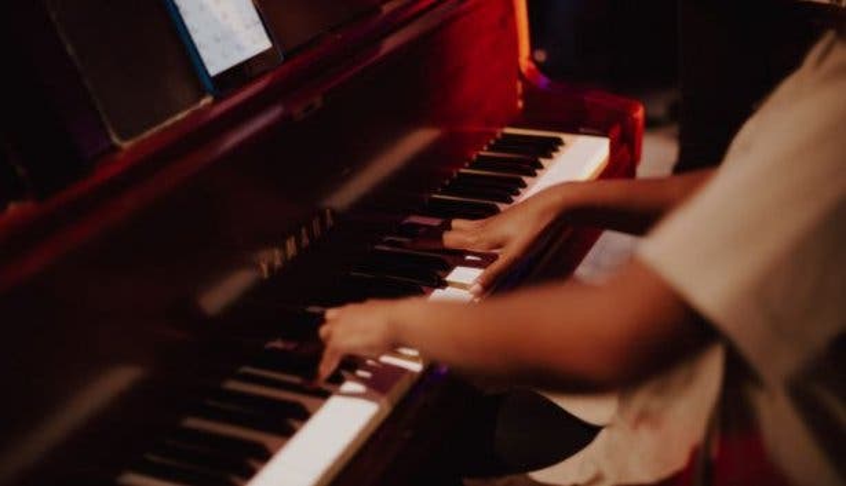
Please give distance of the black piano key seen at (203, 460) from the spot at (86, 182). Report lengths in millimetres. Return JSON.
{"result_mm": 240}
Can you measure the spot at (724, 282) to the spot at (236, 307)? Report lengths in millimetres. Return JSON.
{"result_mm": 448}
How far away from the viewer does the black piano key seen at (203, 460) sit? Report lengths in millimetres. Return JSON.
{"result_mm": 926}
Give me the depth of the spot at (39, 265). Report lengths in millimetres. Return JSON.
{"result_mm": 840}
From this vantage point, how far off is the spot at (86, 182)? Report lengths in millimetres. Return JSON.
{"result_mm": 887}
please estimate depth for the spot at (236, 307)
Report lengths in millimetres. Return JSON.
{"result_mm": 1001}
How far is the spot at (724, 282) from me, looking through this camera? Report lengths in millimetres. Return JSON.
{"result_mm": 725}
